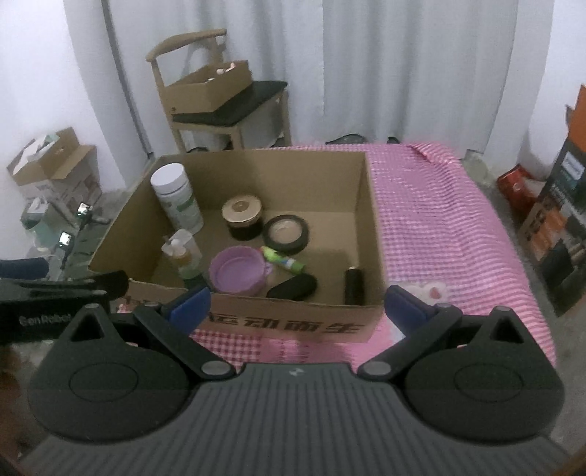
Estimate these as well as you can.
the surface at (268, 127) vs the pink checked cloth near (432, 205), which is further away surface at (268, 127)
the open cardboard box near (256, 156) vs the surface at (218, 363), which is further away open cardboard box near (256, 156)
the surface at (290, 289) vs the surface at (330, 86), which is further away surface at (330, 86)
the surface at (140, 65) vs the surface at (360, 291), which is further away surface at (140, 65)
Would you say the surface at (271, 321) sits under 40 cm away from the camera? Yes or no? yes
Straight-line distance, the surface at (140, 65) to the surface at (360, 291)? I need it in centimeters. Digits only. 141.8
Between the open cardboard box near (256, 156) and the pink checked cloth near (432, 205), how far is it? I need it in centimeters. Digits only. 30.3
